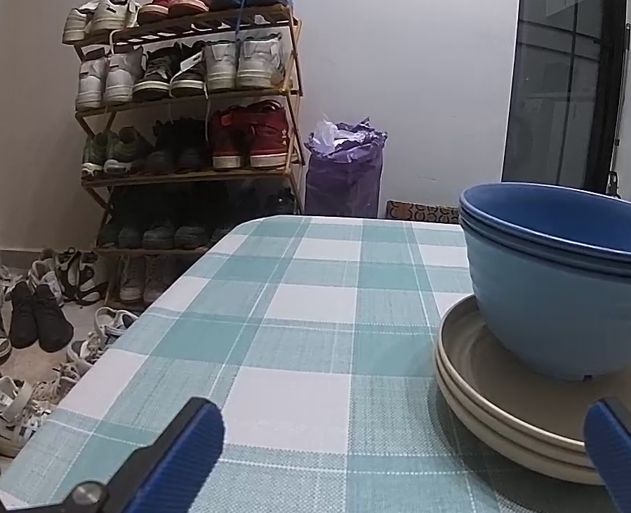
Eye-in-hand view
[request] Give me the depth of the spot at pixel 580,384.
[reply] Somewhere near 22.5 cm.
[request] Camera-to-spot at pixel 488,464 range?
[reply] I'd estimate 19.5 cm.
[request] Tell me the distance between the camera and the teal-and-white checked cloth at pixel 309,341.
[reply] Its depth is about 32.4 cm.
